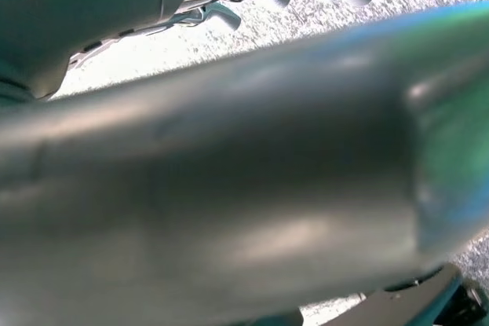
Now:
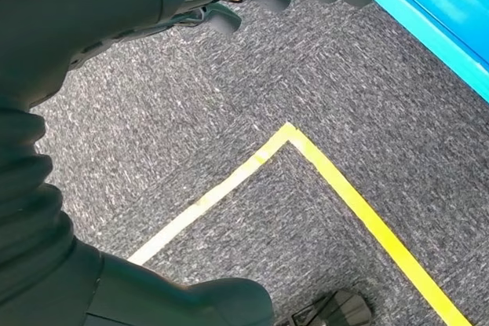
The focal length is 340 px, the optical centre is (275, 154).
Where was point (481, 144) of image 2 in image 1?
out of view
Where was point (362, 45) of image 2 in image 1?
out of view
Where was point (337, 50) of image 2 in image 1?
out of view
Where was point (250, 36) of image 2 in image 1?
out of view
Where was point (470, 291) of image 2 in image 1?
out of view
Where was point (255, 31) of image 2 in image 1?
out of view
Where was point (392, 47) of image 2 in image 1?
out of view
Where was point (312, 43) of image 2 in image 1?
out of view
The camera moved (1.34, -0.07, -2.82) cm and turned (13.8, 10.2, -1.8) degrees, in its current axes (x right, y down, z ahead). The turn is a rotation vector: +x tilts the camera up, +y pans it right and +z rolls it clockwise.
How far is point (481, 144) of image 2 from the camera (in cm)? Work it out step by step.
In image 1: out of view, so can't triangulate
Depth: about 44.8 cm
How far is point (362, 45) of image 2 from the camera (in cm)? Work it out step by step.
In image 1: out of view, so can't triangulate
Depth: about 52.1 cm
